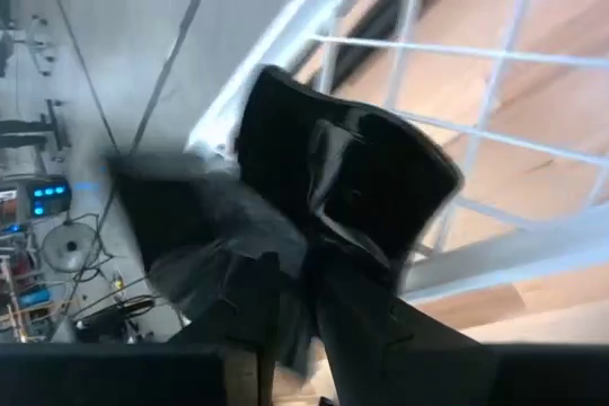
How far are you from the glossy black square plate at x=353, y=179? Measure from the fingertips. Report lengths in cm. 3.0
